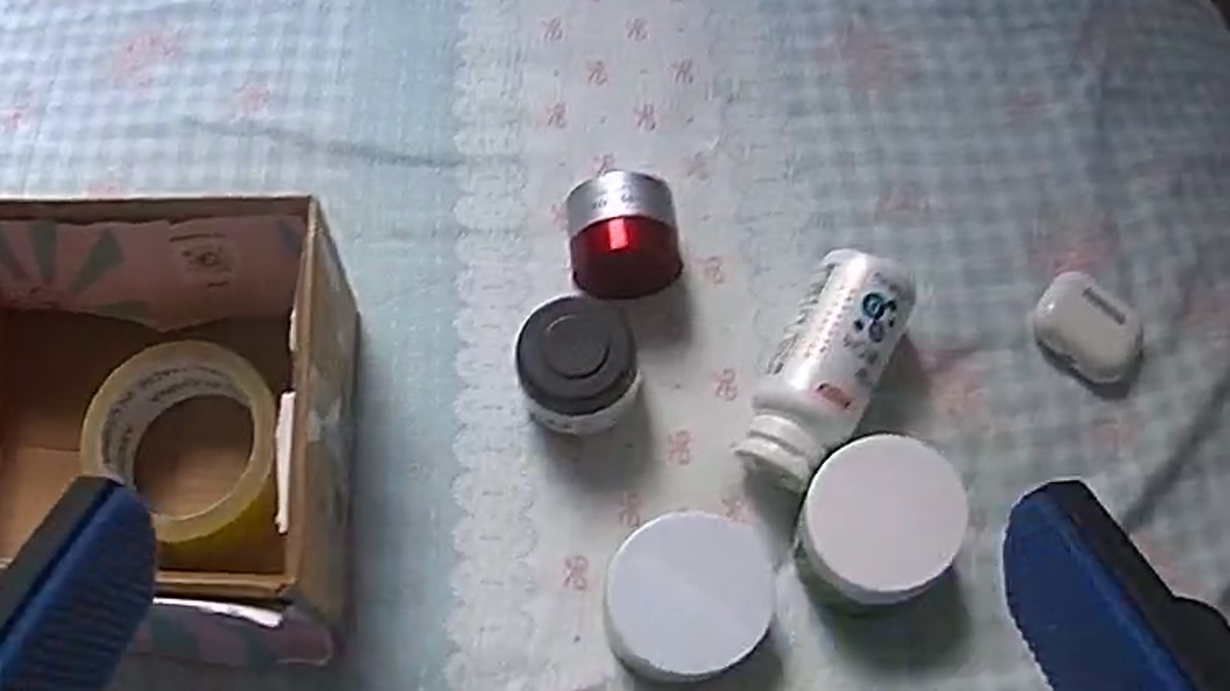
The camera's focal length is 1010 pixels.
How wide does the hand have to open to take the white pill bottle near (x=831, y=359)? 1.8 inches
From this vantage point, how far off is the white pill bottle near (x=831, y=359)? 16.7 inches
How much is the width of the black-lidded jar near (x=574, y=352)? 2.1 inches
